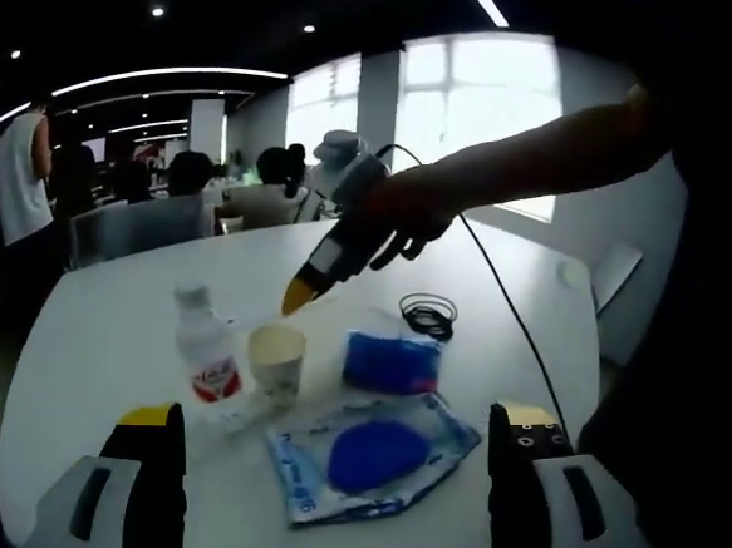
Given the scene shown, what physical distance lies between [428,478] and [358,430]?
98 millimetres

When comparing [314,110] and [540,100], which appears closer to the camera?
[540,100]

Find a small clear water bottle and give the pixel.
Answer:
(205, 359)

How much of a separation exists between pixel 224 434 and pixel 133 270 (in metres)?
0.681

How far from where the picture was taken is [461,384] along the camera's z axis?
13.26 inches

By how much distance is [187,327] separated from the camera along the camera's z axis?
18.3 cm

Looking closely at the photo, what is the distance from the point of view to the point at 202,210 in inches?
35.90

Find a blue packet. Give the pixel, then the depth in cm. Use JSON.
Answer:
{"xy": [391, 363], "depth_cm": 34.9}

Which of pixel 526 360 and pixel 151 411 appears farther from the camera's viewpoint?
pixel 526 360

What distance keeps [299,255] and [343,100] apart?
10.391 ft

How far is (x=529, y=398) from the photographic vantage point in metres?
0.304

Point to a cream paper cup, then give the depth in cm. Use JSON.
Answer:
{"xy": [276, 355], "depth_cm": 27.6}

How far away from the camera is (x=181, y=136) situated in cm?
392.6

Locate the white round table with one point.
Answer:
(111, 327)

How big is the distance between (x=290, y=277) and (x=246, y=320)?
0.179 m

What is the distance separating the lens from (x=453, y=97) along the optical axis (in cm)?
200.7

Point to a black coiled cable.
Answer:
[427,315]

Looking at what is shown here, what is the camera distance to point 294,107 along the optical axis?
3679 mm

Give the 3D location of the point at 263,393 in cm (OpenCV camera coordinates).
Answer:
(-13.3, 15.5, 30.2)

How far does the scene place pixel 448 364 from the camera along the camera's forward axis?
0.374 meters

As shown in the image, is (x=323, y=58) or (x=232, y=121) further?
(x=232, y=121)

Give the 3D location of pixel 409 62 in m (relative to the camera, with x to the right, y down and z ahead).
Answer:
(0.515, -2.304, 2.177)
